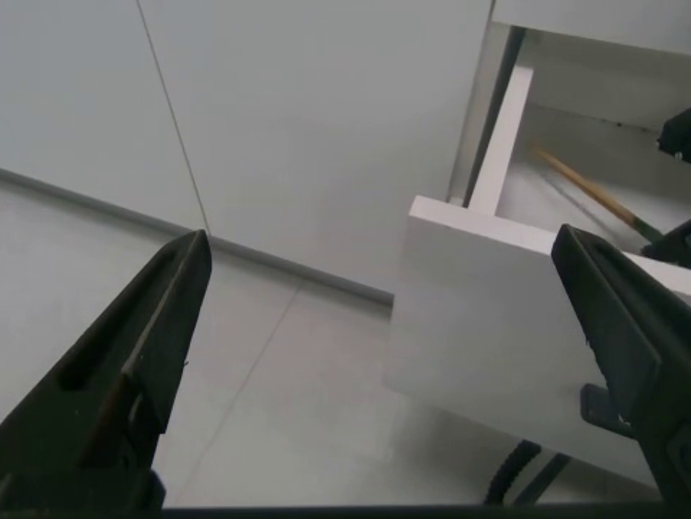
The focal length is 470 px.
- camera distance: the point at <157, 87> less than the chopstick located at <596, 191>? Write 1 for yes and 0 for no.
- 0
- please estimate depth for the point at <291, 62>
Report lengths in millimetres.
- The depth is 486 millimetres.
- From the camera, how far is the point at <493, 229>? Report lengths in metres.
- 0.258 metres from the camera.
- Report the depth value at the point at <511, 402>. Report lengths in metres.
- About 0.361 metres.
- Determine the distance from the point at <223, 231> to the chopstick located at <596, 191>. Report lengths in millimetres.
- Looks like 529 millimetres.
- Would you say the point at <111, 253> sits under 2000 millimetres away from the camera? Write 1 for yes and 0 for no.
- 1
